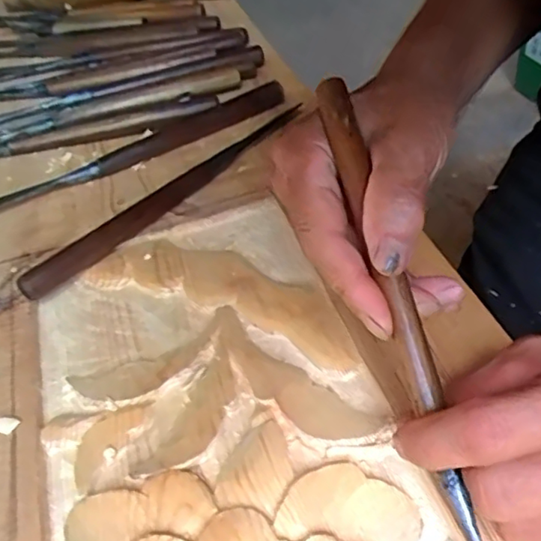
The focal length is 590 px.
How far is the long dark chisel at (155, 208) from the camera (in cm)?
42.4
